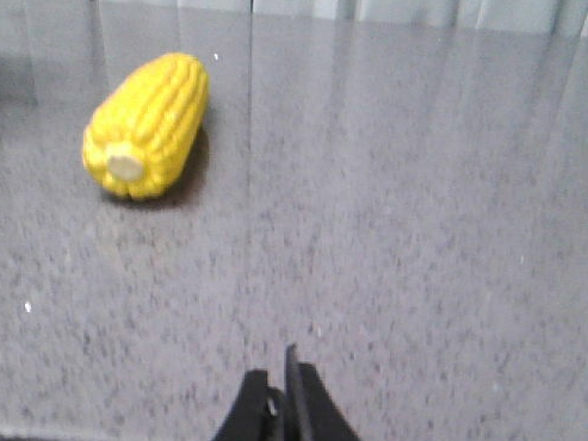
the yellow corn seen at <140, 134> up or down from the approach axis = Up
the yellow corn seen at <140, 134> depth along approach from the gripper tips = 18.5cm
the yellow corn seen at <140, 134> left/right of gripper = Left
